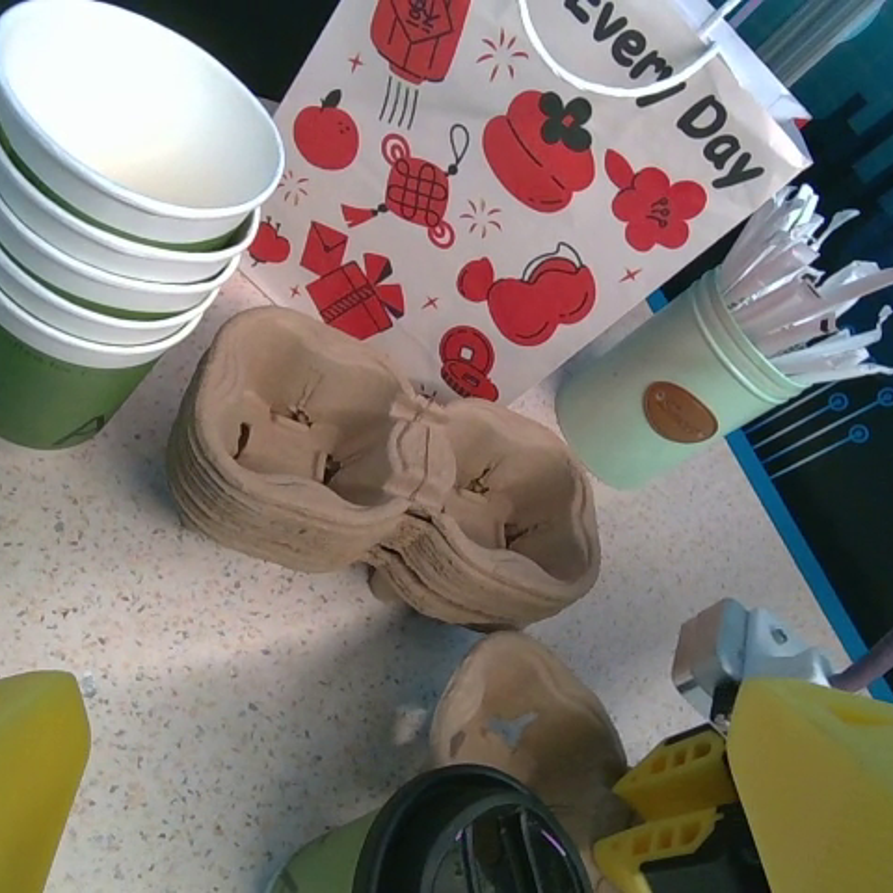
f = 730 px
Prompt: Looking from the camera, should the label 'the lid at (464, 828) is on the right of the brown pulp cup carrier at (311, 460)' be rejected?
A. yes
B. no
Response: B. no

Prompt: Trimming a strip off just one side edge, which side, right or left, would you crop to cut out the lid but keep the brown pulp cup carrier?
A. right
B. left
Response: A. right

